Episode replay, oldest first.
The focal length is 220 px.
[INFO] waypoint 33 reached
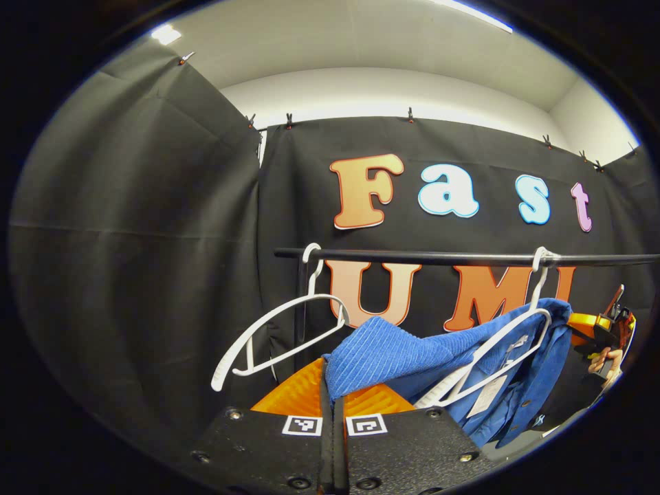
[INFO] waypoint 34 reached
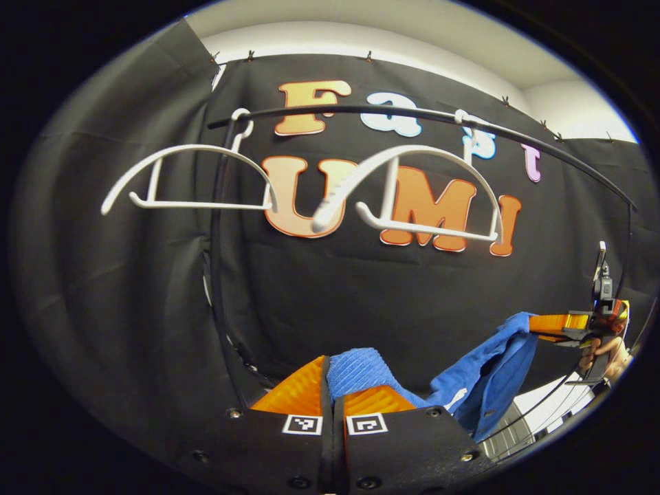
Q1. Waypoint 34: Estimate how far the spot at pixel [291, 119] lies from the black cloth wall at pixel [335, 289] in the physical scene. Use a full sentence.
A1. The segment joining the black cloth wall at pixel [335, 289] and the spot at pixel [291, 119] has a length of 766 mm.

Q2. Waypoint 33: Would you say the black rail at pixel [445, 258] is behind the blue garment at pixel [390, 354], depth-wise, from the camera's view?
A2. yes

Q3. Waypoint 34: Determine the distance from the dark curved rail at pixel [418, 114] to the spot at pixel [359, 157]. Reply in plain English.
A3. Straight-line distance, the dark curved rail at pixel [418, 114] to the spot at pixel [359, 157]: 535 mm.

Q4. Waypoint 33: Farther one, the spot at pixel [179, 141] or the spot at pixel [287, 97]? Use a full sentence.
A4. Comparing the spot at pixel [287, 97] and the spot at pixel [179, 141], the more distant object is the spot at pixel [287, 97].

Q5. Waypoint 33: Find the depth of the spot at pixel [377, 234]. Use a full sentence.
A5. The distance between the lens and the spot at pixel [377, 234] is 789 mm.

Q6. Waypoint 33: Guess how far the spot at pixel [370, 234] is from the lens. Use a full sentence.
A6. Relative to the camera, the spot at pixel [370, 234] sits at a depth of 794 mm.

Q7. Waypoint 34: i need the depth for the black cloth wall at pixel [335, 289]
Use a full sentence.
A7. The depth at the black cloth wall at pixel [335, 289] is 809 mm.

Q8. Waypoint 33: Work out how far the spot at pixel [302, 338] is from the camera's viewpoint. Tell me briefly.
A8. The spot at pixel [302, 338] sits 344 mm from the camera.

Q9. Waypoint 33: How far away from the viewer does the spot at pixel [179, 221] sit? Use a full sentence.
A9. From the lens, the spot at pixel [179, 221] is about 504 mm away.

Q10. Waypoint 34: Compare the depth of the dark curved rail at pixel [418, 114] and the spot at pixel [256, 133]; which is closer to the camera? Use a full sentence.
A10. Looking at the dark curved rail at pixel [418, 114] and the spot at pixel [256, 133], what sits nearer the lens is the dark curved rail at pixel [418, 114].

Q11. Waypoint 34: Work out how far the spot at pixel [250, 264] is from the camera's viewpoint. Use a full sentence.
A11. The spot at pixel [250, 264] is at a depth of 837 mm.

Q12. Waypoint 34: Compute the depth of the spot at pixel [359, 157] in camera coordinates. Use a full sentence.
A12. Measured from the camera, the spot at pixel [359, 157] is 732 mm away.

